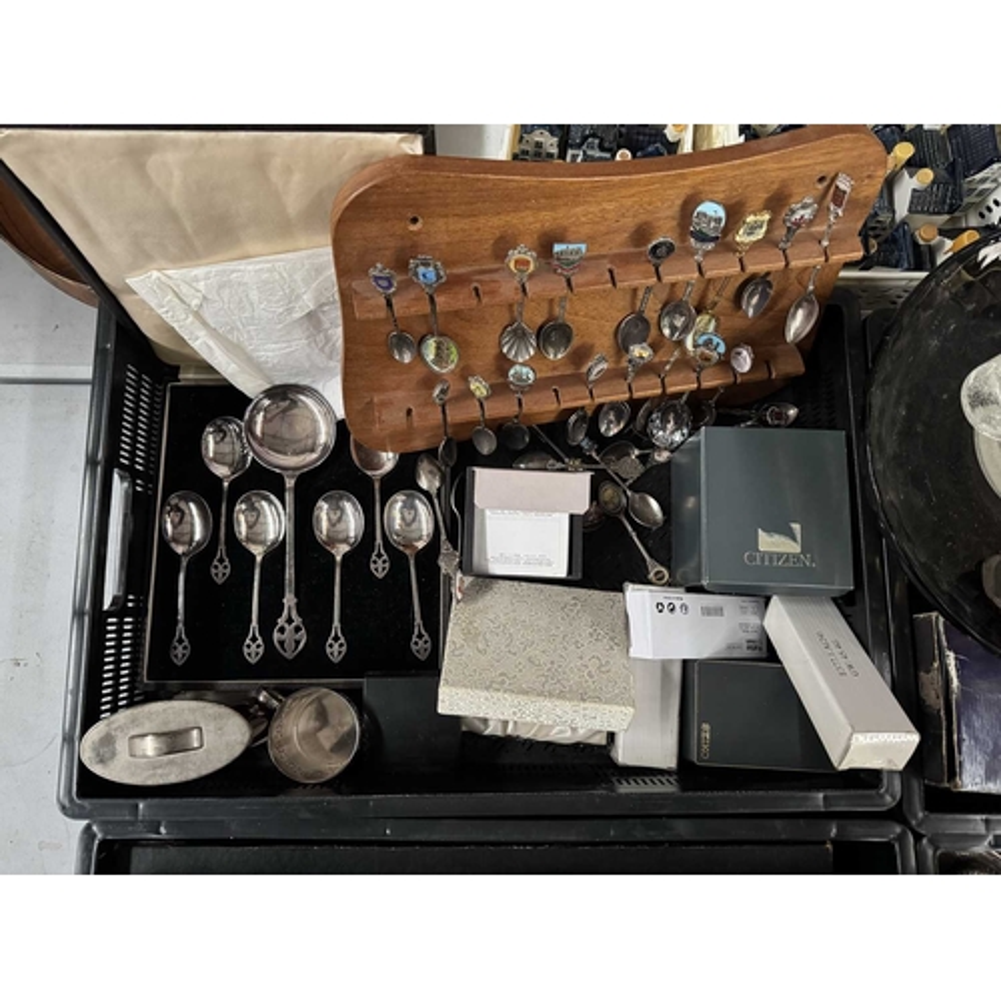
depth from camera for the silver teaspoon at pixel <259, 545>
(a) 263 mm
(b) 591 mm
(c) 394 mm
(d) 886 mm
d
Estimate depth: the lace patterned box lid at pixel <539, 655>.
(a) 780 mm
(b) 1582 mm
a
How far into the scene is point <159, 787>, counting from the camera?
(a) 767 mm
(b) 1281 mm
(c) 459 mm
a
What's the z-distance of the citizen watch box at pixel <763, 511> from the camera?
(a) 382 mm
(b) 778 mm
b
